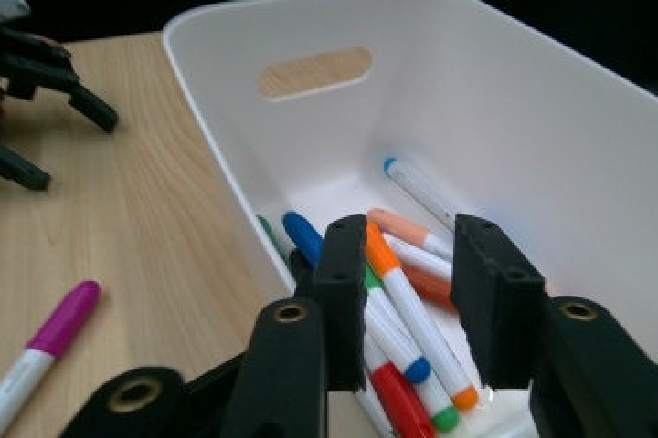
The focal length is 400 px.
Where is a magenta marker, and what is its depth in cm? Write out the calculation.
Position in the image: (46, 347)
Endpoints: (25, 346), (50, 365)
Size in pixels = sqrt((50 - 25)**2 + (365 - 346)**2) = 31 px
True size ~ 1.7 cm
Distance from the camera = focal length * true size / size in pixels = 400 * 1.7 / 31 = 21.9 cm
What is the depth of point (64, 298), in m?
0.234
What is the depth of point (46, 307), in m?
0.244
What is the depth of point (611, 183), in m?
0.207
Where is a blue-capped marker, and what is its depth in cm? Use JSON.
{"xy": [386, 327], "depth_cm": 22.9}
